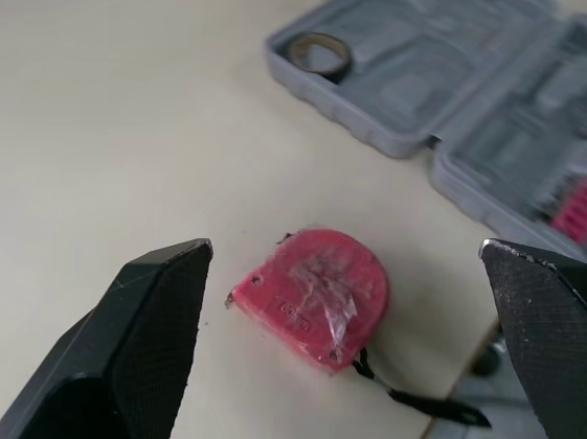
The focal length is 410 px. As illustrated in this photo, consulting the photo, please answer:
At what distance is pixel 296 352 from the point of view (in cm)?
18.1

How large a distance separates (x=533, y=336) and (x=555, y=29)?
29.1 cm

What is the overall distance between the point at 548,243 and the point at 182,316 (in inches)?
7.16

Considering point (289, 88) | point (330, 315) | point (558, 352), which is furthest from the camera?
point (289, 88)

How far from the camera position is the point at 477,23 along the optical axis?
0.983 feet

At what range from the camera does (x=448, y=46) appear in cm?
28.6

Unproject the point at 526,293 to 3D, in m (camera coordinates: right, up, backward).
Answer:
(0.048, -0.015, -0.081)

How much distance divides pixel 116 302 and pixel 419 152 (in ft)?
0.679

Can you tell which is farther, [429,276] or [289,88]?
[289,88]

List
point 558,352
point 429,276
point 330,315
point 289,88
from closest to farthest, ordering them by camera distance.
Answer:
1. point 558,352
2. point 330,315
3. point 429,276
4. point 289,88

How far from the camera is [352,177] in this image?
0.751ft

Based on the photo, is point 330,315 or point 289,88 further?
point 289,88

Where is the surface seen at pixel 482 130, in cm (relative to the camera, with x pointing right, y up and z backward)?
(11.3, 5.4, -24.0)

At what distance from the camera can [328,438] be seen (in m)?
0.164

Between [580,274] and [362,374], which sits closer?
[580,274]

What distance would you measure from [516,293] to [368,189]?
144 mm

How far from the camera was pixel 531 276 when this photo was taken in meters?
0.079

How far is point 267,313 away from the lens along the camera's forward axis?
0.172 metres

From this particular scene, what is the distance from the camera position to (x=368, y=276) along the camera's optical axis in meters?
0.182

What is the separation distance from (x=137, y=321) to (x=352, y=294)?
12.5cm

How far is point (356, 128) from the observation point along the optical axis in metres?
0.236

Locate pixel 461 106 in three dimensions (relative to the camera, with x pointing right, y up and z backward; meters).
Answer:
(0.101, 0.068, -0.241)

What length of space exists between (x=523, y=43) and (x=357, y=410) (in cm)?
26.1
